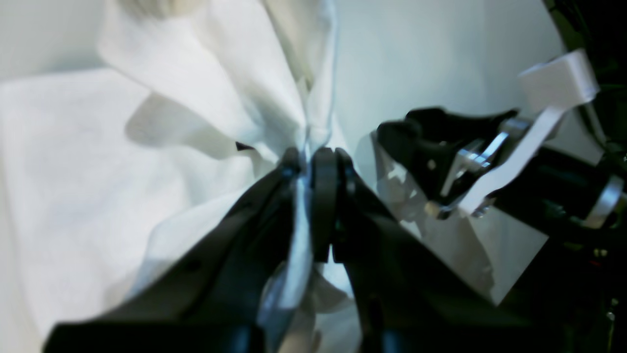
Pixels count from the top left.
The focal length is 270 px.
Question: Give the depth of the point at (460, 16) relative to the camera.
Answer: 329 mm

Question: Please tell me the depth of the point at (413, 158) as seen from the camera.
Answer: 209 mm

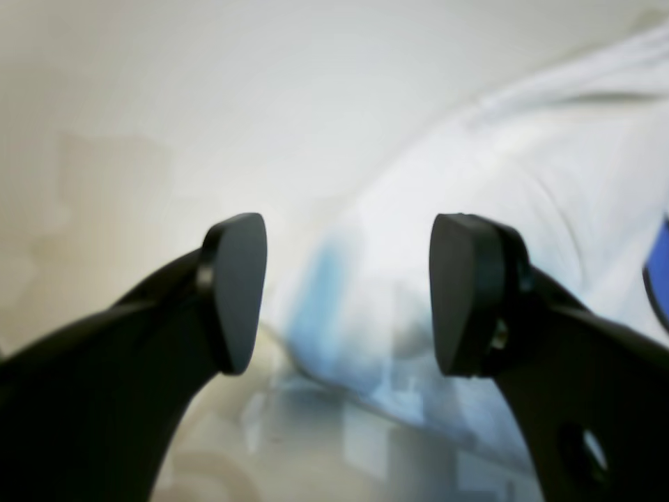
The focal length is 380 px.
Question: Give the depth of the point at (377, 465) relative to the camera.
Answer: 168 mm

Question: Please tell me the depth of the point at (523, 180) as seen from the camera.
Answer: 176 mm

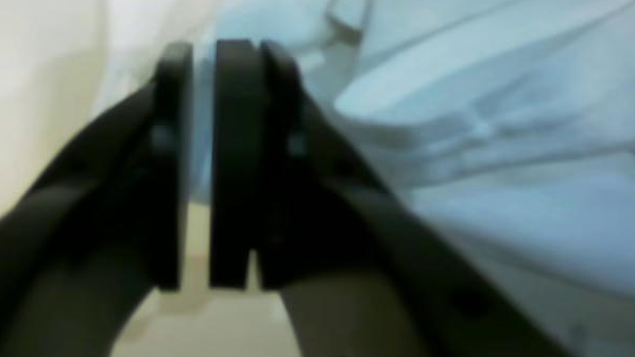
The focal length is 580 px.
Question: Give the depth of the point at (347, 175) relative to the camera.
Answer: 86 mm

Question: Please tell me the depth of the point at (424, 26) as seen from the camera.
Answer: 139 mm

